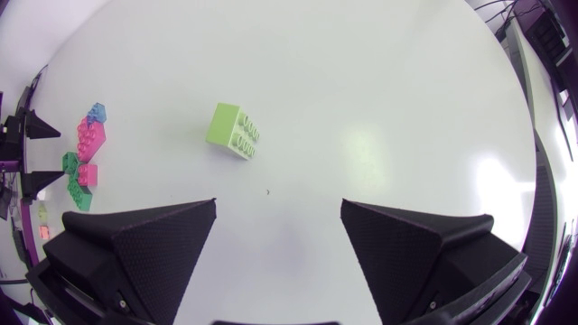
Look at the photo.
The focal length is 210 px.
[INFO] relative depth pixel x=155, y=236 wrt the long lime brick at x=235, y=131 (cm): -8.5
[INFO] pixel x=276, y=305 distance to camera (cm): 16.9
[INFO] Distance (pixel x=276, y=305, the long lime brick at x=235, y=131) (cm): 17.7
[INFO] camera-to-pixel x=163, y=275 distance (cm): 6.1
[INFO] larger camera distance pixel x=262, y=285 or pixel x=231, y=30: pixel x=231, y=30
